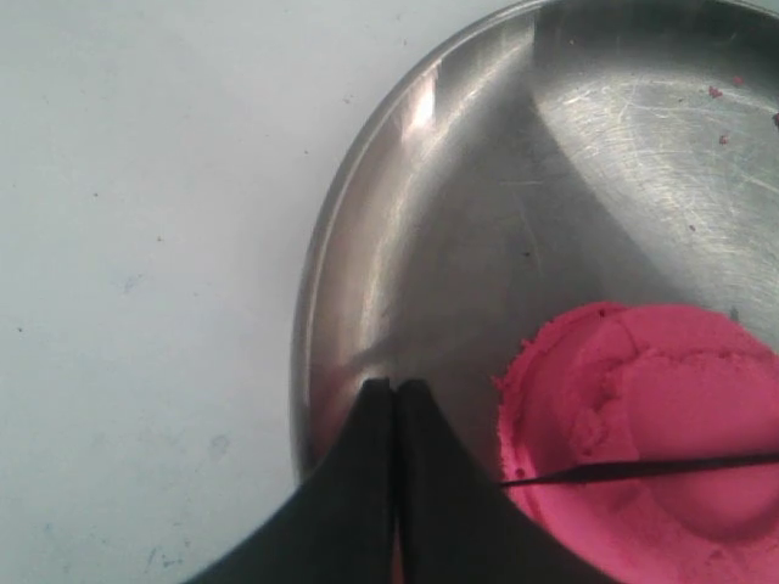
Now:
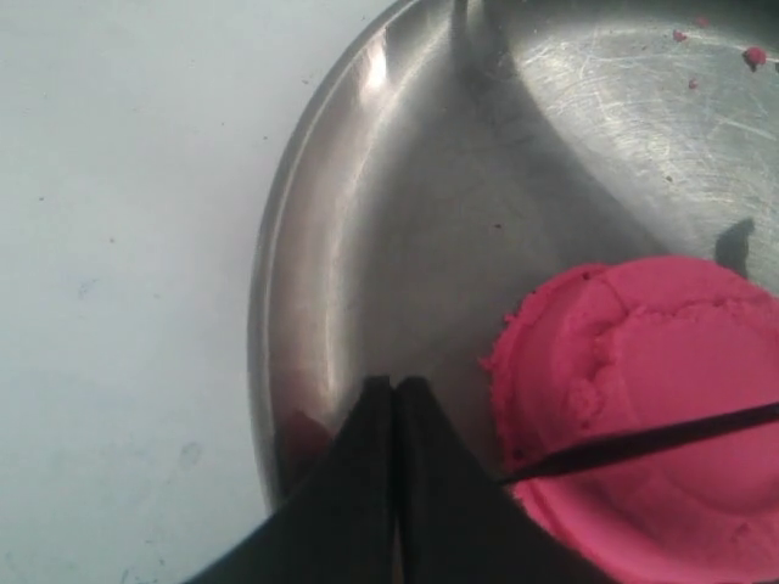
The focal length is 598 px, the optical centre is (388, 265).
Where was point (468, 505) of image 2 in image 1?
on the gripper
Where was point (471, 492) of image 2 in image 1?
on the gripper
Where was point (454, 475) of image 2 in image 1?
on the gripper
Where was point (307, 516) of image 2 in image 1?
on the gripper
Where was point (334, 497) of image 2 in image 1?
on the gripper
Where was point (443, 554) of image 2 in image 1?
on the gripper
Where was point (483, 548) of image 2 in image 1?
on the gripper
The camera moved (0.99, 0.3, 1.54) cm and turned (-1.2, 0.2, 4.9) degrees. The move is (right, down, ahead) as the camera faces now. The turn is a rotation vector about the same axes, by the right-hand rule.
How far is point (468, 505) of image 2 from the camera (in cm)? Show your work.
Match in image 1: it moves with the camera, so can't triangulate
Depth by eye ≈ 7.5 cm
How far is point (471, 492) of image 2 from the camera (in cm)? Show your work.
Match in image 1: it moves with the camera, so can't triangulate
Depth by eye ≈ 7.8 cm
